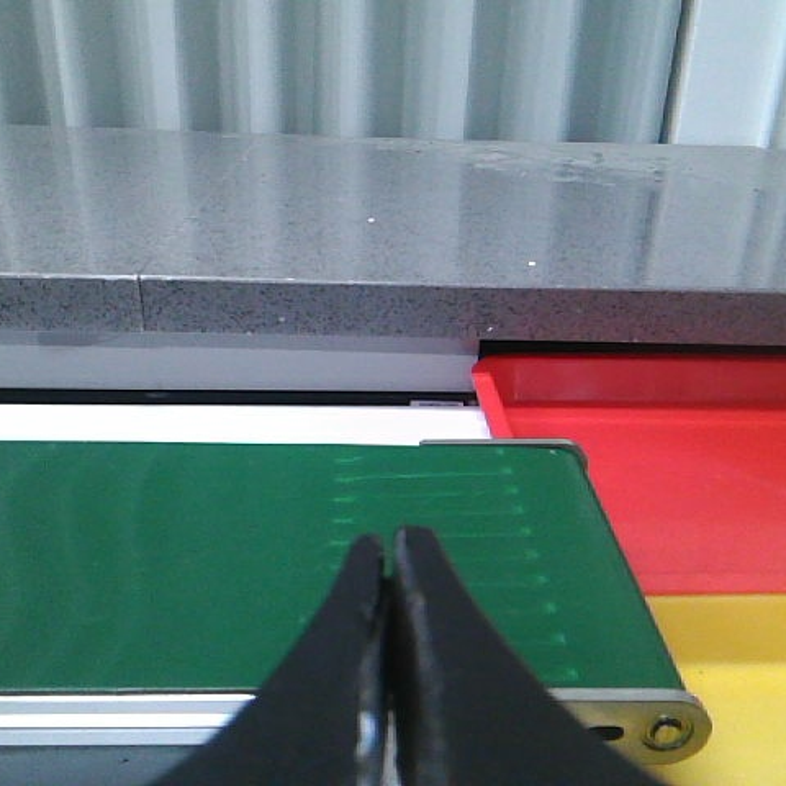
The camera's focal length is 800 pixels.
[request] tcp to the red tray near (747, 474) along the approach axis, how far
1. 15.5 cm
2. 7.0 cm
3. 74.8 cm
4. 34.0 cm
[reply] 4
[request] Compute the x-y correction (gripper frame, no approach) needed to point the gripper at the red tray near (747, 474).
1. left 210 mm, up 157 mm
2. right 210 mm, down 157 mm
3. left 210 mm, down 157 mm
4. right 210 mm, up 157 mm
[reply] 2
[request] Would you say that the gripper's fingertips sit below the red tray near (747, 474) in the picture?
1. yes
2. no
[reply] 1
